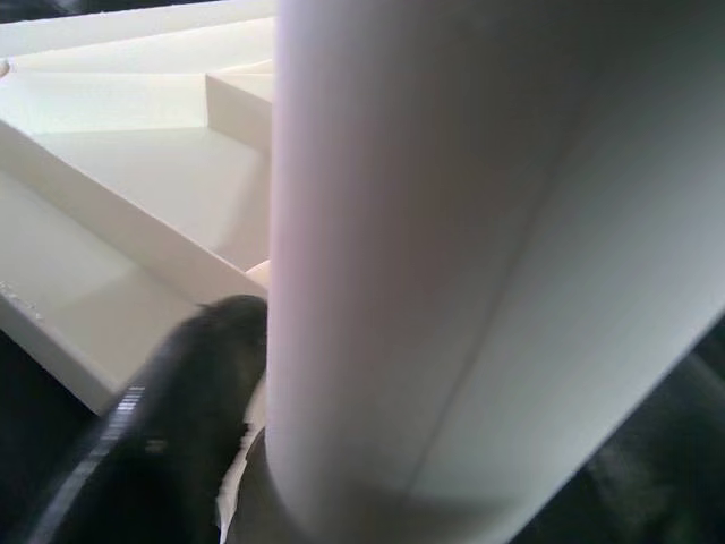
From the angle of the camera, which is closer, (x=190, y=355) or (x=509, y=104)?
(x=509, y=104)

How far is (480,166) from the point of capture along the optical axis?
45 mm

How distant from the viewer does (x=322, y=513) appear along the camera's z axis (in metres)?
0.06

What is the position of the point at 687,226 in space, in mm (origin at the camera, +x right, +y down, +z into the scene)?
(36, -4, 50)

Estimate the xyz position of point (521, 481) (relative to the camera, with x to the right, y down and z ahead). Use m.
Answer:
(0.021, 0.028, 0.058)

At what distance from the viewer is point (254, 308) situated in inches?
3.16

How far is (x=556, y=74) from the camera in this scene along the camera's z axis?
0.04 meters

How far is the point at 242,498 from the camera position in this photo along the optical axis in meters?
0.07

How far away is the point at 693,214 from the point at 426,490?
4.5 centimetres

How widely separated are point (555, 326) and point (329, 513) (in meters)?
0.04

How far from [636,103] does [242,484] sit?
70mm

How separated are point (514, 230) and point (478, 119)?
12 mm

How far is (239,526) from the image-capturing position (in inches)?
2.70

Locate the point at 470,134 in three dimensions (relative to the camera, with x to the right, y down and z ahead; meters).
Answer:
(0.011, -0.013, 0.044)

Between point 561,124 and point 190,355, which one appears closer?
point 561,124

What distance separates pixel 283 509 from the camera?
0.06m

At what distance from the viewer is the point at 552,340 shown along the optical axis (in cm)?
5.5

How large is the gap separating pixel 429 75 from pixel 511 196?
0.047 ft

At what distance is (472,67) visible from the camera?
0.136ft
